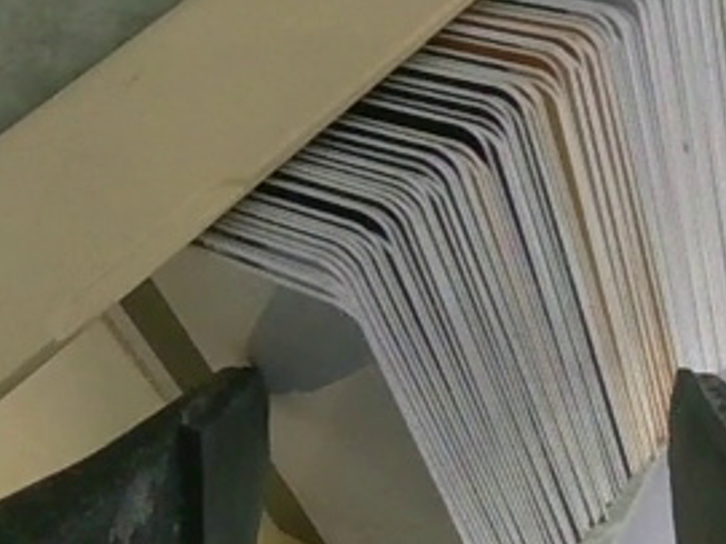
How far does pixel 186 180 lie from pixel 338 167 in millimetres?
17

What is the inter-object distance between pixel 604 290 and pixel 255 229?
0.052 m

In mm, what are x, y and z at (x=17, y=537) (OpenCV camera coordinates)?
(-26, 20, 94)

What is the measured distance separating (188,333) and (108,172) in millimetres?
31

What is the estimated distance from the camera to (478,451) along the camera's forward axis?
154 mm

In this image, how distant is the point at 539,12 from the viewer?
5.74 inches

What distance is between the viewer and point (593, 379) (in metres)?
0.165

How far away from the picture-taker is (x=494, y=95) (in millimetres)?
138

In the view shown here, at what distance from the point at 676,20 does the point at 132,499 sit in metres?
0.095

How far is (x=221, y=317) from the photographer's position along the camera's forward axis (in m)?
0.150

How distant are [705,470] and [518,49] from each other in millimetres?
58

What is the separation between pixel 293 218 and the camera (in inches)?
5.27

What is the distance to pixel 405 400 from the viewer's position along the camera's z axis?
141mm

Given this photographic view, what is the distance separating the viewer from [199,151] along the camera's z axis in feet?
0.436

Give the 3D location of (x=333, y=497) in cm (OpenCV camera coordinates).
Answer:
(-0.4, 3.3, 17.5)

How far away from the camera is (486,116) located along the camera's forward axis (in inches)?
5.35

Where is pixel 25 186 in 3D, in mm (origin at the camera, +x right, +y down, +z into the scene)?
(-39, -10, 141)

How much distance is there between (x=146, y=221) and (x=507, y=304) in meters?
0.046
